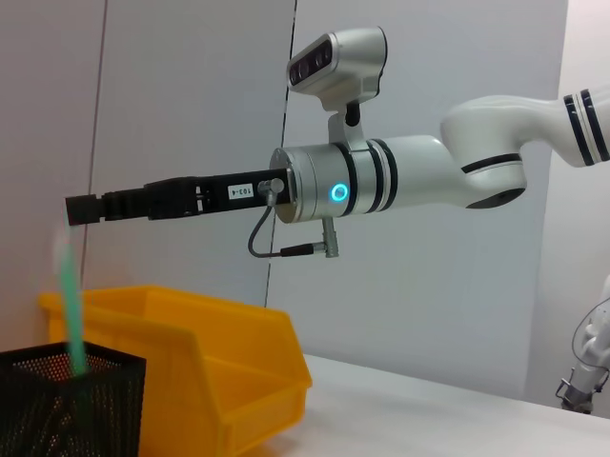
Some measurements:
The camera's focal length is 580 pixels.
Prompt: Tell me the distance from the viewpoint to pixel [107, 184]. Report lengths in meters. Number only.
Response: 0.610

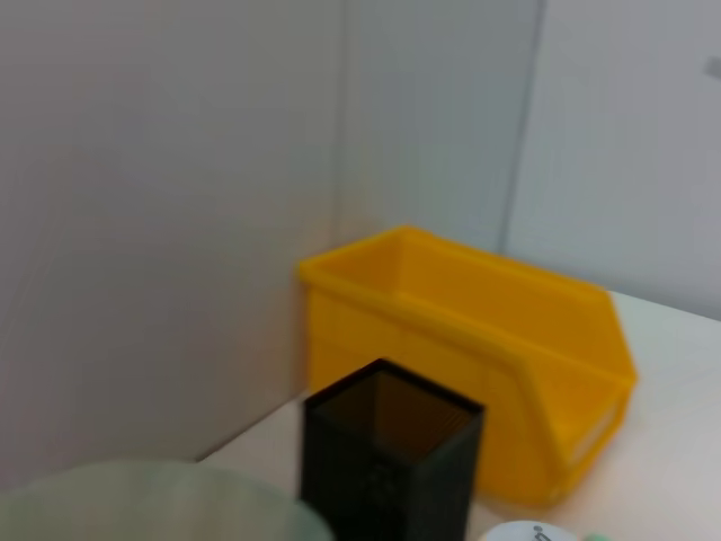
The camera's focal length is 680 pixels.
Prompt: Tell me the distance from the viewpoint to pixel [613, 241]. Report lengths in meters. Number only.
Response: 0.853

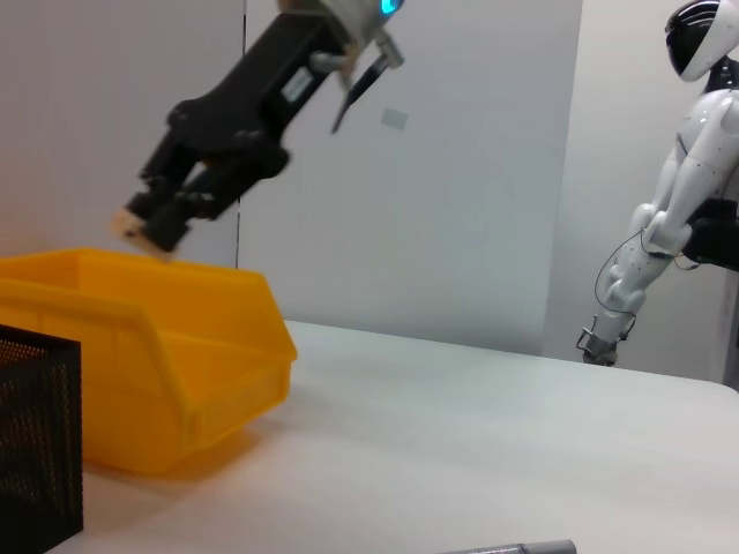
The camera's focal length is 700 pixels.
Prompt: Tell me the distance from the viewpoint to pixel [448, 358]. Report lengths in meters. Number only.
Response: 0.779

